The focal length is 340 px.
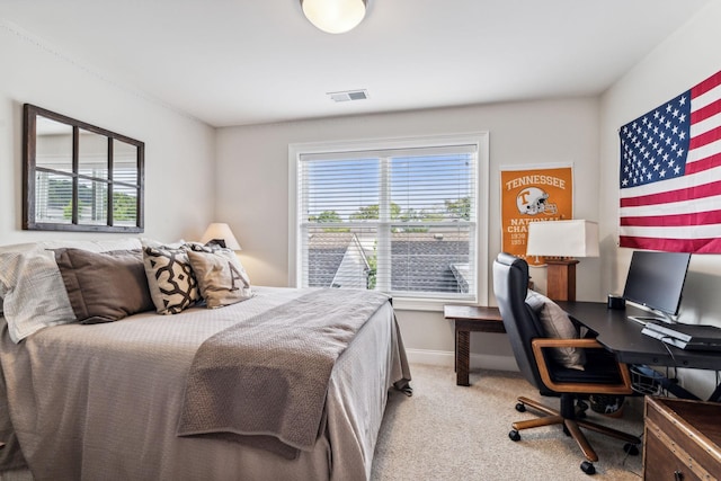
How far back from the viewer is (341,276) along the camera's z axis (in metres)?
3.60

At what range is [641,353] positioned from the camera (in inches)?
57.3

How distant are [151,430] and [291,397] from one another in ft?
2.14

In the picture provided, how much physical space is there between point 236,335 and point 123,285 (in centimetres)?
87

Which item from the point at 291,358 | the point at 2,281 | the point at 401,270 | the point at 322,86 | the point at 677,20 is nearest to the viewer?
the point at 291,358

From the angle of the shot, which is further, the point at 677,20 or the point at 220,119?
the point at 220,119

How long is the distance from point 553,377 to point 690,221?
1.22 meters

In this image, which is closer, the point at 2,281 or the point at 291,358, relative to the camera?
the point at 291,358

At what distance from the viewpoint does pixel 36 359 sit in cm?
154

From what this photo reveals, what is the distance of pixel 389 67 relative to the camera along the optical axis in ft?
8.12

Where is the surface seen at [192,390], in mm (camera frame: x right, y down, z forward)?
(-658, 586, 1315)

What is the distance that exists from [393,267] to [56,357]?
103 inches

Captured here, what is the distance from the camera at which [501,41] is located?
2143 millimetres

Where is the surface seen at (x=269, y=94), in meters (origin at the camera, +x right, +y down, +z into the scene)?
(-0.79, -1.28, 2.95)

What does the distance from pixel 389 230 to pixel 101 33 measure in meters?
2.63

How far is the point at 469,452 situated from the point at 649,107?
2564 millimetres

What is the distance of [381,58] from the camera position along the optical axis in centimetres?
236

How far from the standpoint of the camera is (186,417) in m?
1.30

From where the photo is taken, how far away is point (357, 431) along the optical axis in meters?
1.30

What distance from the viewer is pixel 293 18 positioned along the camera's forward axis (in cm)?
193

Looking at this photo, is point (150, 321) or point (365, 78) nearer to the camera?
point (150, 321)

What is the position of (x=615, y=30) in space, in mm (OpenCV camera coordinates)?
(1547, -1271, 2041)

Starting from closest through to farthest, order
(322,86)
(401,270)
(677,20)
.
(677,20) → (322,86) → (401,270)
